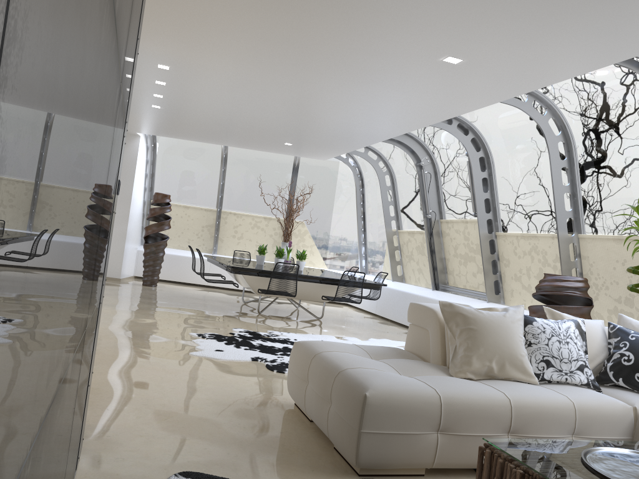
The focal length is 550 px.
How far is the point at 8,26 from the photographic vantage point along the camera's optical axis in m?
0.37

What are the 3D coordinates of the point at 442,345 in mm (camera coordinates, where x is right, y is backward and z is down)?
(863, -3896, 745)

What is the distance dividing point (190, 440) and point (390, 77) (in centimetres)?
379

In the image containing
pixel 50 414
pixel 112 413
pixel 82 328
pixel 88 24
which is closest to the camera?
pixel 88 24

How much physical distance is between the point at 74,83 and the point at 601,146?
632 centimetres

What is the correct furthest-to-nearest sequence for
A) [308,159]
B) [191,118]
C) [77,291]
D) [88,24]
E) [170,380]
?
1. [308,159]
2. [191,118]
3. [170,380]
4. [77,291]
5. [88,24]

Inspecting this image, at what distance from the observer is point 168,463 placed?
2.75m

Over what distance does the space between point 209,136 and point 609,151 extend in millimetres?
6567

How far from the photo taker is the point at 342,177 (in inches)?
480

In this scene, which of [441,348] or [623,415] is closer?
[623,415]

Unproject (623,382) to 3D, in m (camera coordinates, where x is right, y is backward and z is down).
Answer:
(2.04, -3.72, 0.96)

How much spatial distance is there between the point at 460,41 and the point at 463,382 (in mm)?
2598

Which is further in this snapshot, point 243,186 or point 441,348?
point 243,186

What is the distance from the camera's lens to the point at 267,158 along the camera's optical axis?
1194 centimetres

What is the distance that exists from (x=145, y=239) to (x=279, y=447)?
838 centimetres

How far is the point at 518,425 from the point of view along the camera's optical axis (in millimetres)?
3134

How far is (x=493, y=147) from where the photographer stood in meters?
7.67

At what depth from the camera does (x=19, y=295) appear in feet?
1.80

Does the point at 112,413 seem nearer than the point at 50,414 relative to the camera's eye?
No

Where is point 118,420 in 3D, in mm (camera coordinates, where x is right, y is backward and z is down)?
(-1184, -3265, 1066)

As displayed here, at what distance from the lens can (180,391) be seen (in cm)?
402

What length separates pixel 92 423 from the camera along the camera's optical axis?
316cm

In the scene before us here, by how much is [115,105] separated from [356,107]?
5.28 meters
